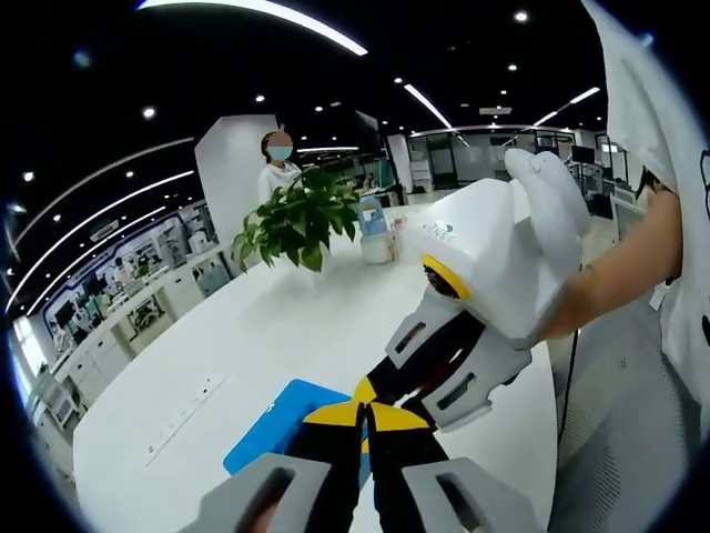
How far from the camera would you say the flat blue container at column 271, row 438 is?
Answer:
Looks like 245 mm.
Is it the surface at column 536, row 329 or the potted plant at column 293, row 222 that's closer to the camera?
Answer:
It looks like the surface at column 536, row 329 is nearer.
Depth reading at the surface at column 515, row 410?
Answer:
It's 223 mm away.
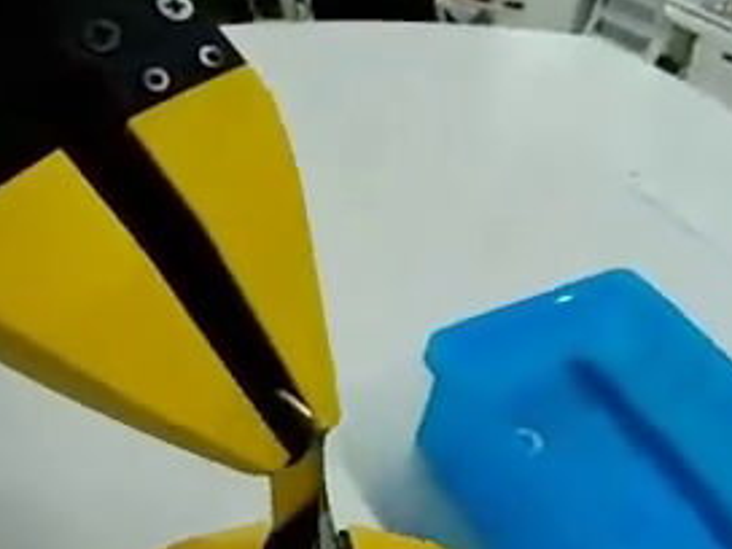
How far from the camera would you say the blue container at column 633, row 493 is?
Answer:
Looks like 207 mm.
Is it the surface at column 30, row 351 or the surface at column 100, row 493 that's closer to the camera?
Answer:
It looks like the surface at column 30, row 351 is nearer.
Depth reading at the surface at column 706, row 152?
Answer:
It's 579 mm away.
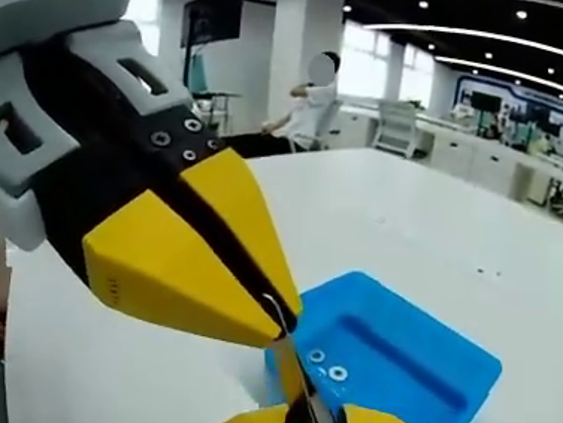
How far from the camera would you say the blue container at column 414, row 366 is?
Answer:
Looks like 235 mm.
Is it the surface at column 345, row 9 or the surface at column 214, row 274 that's closer to the camera?
Answer:
It looks like the surface at column 214, row 274 is nearer.
Depth reading at the surface at column 176, row 386?
Answer:
It's 218 mm away.
